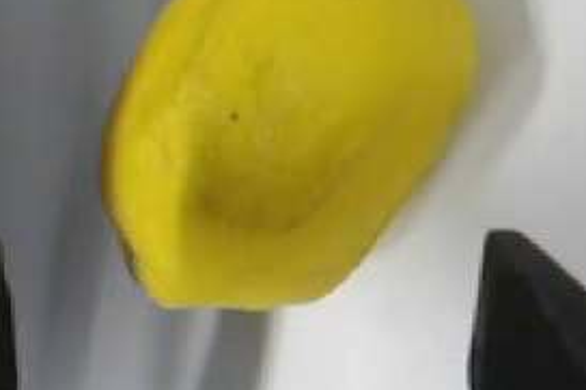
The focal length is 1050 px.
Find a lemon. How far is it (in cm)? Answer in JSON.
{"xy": [289, 113], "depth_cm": 14.1}
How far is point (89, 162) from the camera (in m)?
0.215
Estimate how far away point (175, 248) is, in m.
0.145
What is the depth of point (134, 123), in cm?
15.0
